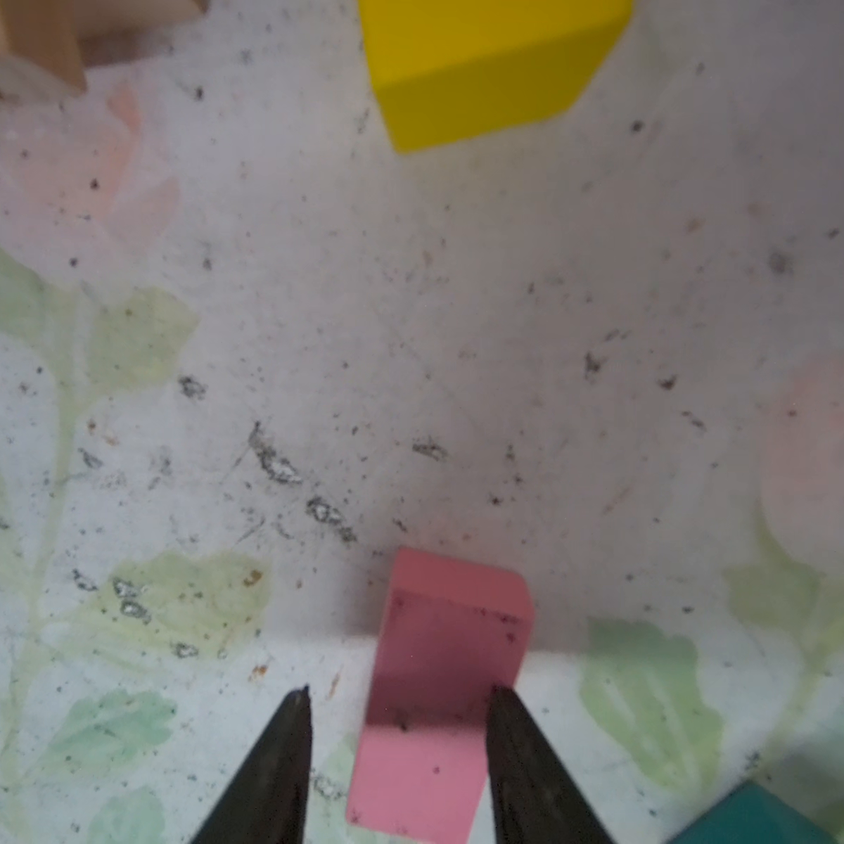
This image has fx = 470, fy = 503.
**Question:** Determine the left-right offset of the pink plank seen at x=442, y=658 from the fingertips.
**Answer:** Should be 1 cm right.

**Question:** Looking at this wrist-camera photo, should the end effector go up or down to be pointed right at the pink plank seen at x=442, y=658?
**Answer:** Up, toward the pink plank seen at x=442, y=658.

